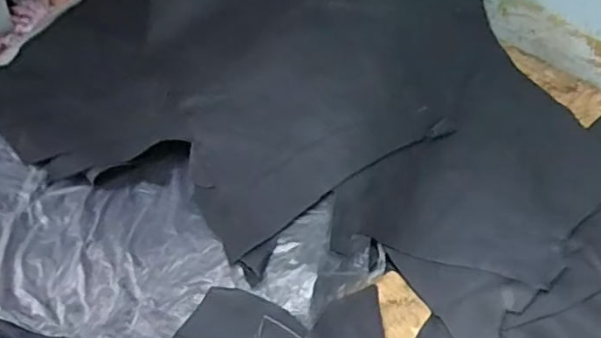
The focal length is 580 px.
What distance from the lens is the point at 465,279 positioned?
0.426m

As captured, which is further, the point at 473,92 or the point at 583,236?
the point at 473,92

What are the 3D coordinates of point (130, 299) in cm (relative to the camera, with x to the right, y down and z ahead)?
(-11.2, 8.9, 41.2)

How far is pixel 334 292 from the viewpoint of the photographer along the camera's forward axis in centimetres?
41.4

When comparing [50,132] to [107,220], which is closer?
[107,220]

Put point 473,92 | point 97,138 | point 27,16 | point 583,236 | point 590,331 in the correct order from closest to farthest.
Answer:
1. point 590,331
2. point 583,236
3. point 97,138
4. point 473,92
5. point 27,16

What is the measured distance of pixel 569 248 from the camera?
1.404 ft

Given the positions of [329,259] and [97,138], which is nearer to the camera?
[329,259]

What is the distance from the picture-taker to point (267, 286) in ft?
1.317

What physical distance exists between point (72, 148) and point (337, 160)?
214 mm

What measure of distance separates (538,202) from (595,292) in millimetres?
87

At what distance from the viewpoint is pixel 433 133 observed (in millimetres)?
501

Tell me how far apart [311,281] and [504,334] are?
14.8cm

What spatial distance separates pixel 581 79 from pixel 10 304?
54.8 cm

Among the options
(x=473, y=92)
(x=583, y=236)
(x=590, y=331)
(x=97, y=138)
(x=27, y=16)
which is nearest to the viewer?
(x=590, y=331)

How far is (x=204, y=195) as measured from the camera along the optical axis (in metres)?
0.457

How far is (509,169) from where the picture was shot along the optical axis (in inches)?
18.98

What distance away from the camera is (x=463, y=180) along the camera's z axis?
0.474m

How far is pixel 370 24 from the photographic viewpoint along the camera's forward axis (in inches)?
20.42

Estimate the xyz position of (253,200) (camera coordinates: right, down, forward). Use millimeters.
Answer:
(-32, 24, 435)

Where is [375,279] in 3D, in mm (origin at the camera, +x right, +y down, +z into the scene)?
(60, 87, 448)

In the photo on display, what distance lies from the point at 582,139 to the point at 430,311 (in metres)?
0.230

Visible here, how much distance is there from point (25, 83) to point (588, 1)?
53.0cm
